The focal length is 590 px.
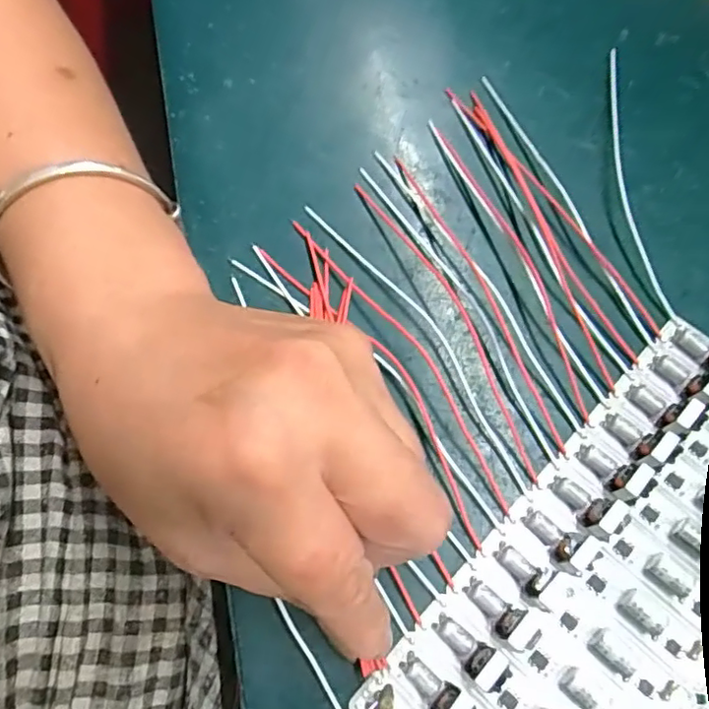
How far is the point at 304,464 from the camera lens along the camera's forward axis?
0.428ft

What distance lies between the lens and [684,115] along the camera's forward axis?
10.37 inches

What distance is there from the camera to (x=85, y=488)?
0.211 meters

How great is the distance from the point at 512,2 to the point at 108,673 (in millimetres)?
336

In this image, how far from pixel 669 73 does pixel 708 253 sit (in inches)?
3.82

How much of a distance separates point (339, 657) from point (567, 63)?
10.49 inches

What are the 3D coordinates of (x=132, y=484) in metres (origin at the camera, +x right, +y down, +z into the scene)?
(-0.053, 0.031, 0.141)

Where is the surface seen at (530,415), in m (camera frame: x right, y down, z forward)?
(0.063, 0.022, 0.211)

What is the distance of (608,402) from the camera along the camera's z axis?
212 mm

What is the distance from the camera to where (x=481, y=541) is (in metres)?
0.194

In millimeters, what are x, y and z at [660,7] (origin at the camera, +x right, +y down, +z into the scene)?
(150, -171, 290)

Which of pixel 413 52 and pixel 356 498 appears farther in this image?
pixel 413 52

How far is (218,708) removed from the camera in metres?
0.218

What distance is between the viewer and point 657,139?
0.261 m

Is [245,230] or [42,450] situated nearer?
[42,450]

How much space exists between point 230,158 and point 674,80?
205 millimetres

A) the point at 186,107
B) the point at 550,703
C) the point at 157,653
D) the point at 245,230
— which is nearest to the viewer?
the point at 550,703

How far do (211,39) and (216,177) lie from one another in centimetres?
7.8

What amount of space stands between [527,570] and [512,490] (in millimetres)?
27

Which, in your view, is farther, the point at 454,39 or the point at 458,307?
the point at 454,39

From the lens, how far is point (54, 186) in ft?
0.618

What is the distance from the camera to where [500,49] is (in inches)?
10.97

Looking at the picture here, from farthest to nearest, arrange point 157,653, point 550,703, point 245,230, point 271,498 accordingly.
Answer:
point 245,230 > point 157,653 > point 550,703 > point 271,498
